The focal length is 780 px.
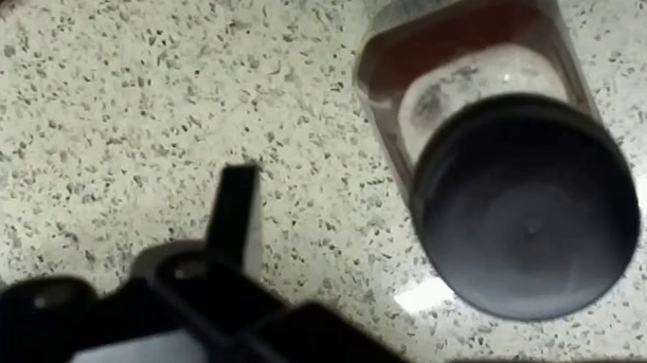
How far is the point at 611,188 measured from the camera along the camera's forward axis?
0.451 ft

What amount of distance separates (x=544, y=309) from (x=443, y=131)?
37 mm

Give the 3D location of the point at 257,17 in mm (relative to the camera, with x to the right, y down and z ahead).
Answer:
(-29, -74, 344)

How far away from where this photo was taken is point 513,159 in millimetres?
137

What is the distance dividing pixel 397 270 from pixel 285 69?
109mm

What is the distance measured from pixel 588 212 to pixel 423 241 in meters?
0.030

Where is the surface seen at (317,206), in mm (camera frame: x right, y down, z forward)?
(-3, 12, 368)

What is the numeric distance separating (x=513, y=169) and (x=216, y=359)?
0.064 metres

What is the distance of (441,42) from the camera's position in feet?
0.649

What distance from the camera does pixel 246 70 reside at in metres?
0.352

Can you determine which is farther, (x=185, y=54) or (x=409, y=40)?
(x=185, y=54)

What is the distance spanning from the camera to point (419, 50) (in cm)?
20.1

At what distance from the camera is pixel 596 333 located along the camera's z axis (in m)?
0.374

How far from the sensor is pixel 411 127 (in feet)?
0.655

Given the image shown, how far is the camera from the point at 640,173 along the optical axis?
349 mm

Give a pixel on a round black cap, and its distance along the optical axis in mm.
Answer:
[531, 216], 138 mm

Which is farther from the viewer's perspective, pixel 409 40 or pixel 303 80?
pixel 303 80

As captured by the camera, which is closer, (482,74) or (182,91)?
(482,74)
